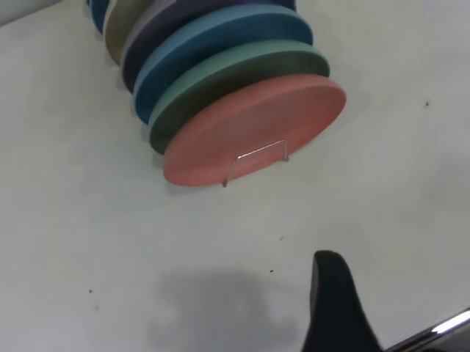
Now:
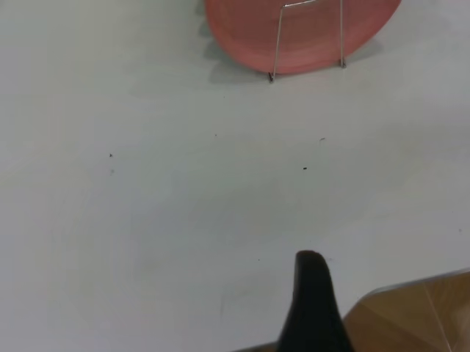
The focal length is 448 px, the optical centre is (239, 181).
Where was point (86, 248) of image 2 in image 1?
out of view
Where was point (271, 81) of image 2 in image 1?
[224, 186]
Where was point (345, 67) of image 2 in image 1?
[288, 160]
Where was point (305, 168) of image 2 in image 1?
[271, 270]
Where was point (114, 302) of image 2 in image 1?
out of view
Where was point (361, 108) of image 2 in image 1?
[309, 201]
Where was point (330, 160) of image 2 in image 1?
[291, 258]
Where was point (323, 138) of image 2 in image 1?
[281, 237]
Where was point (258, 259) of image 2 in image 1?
out of view
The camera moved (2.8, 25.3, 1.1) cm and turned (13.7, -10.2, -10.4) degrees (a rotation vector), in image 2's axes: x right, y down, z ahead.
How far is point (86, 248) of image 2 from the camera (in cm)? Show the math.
Match in image 1: out of view, so can't triangulate
Estimated depth: about 45.7 cm
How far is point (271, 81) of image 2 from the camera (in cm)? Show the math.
Match in image 1: (224, 186)
Lens distortion: small
Corrected for the turn = (224, 186) rotated by (-13.7, 10.2, 10.4) degrees = (294, 300)
Disparity in y = 300 - 81 = 219 px
Pixels from centre = 300 - 181 = 119 px
Depth = (focal length * move down - pixels from centre * move ahead) / disparity = (448 * 25.3 - 119 * 1.1) / 219 = (11334.4 - 130.9) / 219 = 11203.5 / 219 = 51.2 cm
